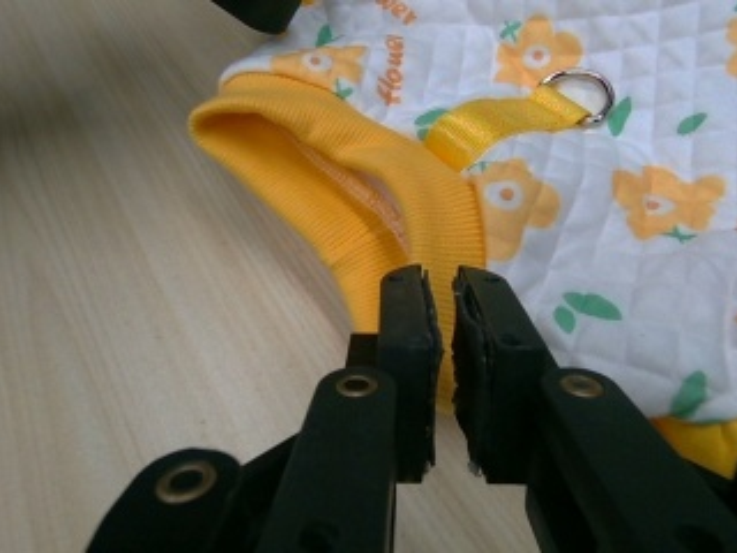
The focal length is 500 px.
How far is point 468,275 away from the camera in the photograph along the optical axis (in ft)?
0.295

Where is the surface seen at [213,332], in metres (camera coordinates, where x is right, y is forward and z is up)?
(-0.051, 0.168, -0.019)

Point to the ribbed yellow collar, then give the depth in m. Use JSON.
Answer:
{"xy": [369, 173], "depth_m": 0.132}

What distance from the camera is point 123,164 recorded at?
20.9 centimetres

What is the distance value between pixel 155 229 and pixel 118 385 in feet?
0.194

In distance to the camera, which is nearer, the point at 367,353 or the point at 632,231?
the point at 367,353

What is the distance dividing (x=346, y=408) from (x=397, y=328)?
0.055ft

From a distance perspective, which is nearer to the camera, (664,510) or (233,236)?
(664,510)

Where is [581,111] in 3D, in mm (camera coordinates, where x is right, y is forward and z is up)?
(72, 164, 56)

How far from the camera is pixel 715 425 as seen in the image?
94 millimetres

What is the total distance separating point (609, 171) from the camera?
0.476 feet

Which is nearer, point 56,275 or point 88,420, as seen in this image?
point 88,420

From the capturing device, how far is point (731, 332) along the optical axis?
11.4cm

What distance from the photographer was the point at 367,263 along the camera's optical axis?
0.133m

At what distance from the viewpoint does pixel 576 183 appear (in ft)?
0.459

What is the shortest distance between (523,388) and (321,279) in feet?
0.349

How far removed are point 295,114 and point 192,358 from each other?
84mm

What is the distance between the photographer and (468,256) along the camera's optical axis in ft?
0.363
